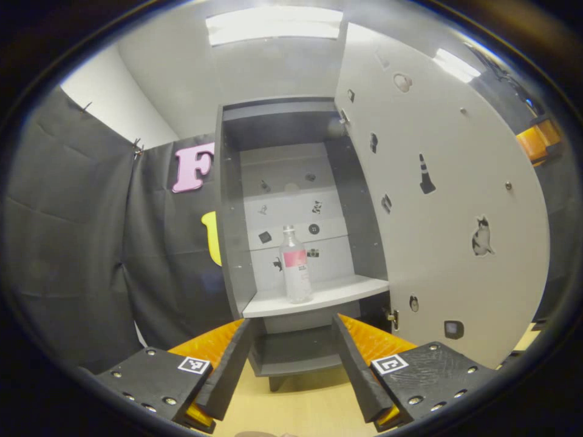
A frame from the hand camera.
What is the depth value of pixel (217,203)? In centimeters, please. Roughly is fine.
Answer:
The depth is 41 cm.
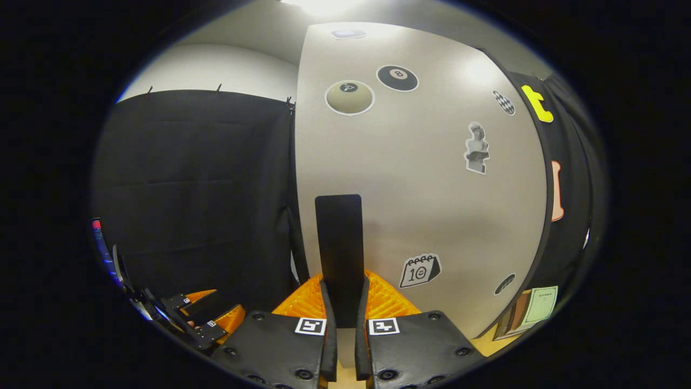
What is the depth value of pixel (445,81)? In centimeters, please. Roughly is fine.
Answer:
The depth is 13 cm.
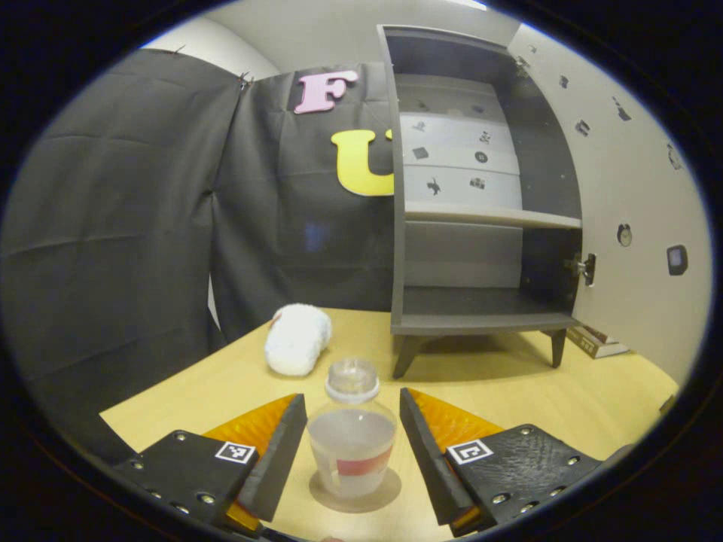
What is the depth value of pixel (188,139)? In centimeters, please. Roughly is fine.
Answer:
The depth is 71 cm.
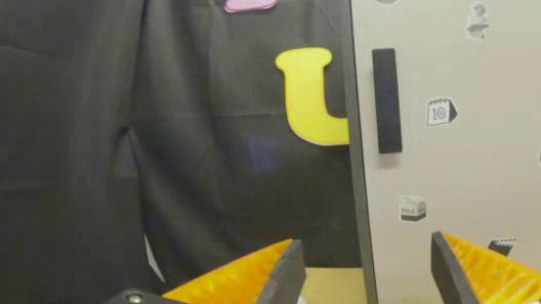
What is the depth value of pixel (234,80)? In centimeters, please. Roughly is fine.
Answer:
The depth is 109 cm.
